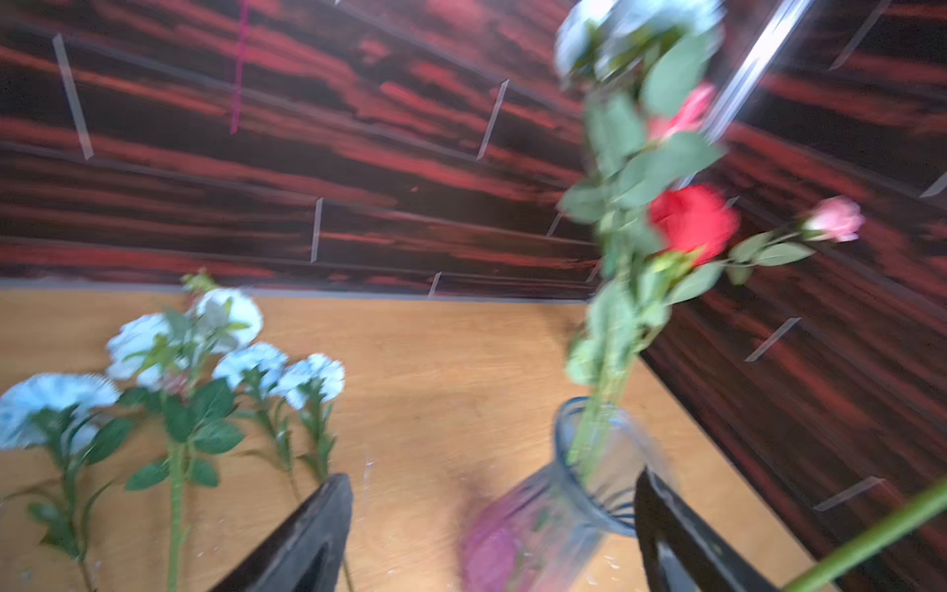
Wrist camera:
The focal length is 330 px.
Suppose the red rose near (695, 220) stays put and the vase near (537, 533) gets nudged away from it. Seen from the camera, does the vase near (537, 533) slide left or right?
left
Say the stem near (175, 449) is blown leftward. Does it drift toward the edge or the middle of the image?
the edge
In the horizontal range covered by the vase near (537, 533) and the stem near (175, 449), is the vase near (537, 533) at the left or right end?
right
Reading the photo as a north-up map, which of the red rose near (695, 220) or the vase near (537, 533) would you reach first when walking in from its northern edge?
the red rose
